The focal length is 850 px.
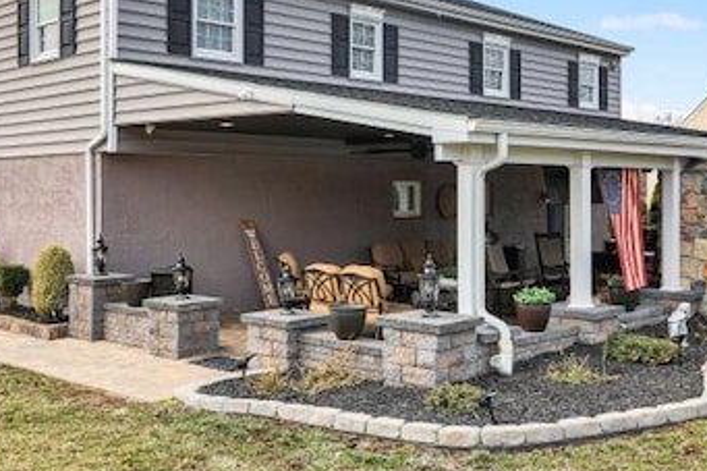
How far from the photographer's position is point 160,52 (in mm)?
11157

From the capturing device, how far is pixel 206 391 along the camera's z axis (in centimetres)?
744

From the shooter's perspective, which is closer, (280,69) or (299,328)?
(299,328)

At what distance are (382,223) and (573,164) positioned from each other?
19.0 feet

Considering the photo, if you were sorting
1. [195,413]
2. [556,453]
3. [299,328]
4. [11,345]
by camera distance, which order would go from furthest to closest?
[11,345]
[299,328]
[195,413]
[556,453]

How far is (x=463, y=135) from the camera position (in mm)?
7473

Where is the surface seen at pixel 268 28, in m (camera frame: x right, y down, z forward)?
(-1.24, -3.04, 12.36)

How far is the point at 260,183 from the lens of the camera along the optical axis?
12.7m

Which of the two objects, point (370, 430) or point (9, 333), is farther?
point (9, 333)

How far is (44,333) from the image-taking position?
35.0ft

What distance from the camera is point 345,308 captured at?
8222 millimetres

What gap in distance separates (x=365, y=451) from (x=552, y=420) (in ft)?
4.73

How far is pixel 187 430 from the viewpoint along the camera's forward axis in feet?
21.4

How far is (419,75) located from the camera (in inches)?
591

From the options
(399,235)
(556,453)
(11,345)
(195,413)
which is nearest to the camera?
(556,453)

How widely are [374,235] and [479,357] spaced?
6.72 metres

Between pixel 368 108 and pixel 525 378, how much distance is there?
2895 millimetres

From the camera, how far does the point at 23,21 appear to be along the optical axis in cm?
1239

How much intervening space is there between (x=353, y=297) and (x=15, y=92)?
651 cm

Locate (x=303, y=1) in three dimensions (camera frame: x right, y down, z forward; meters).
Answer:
(-0.75, -3.57, 12.81)

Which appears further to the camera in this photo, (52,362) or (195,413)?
(52,362)

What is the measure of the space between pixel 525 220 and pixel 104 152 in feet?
30.8

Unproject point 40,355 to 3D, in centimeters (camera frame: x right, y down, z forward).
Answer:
(-345, 132, 956)
